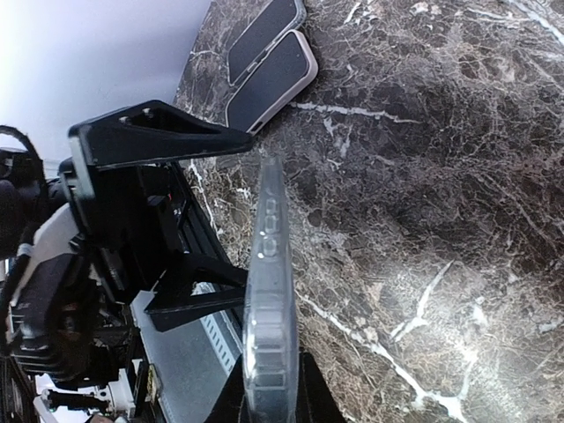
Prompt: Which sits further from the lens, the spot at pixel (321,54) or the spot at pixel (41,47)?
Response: the spot at pixel (41,47)

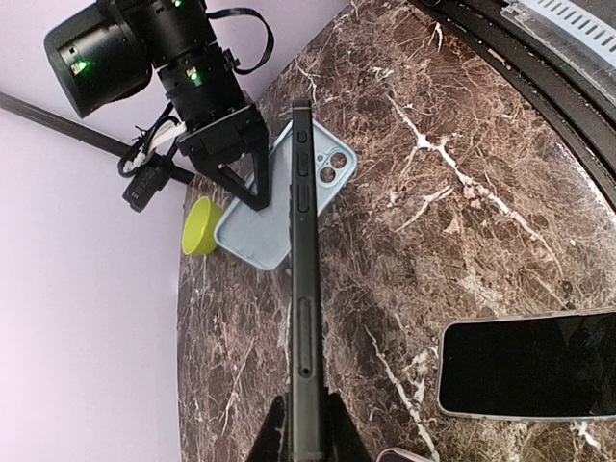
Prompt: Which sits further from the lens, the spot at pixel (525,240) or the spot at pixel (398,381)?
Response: the spot at pixel (398,381)

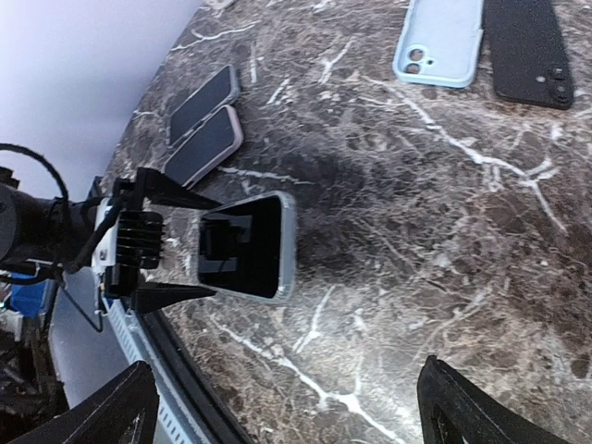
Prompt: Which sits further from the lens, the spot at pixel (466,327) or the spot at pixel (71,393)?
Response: the spot at pixel (71,393)

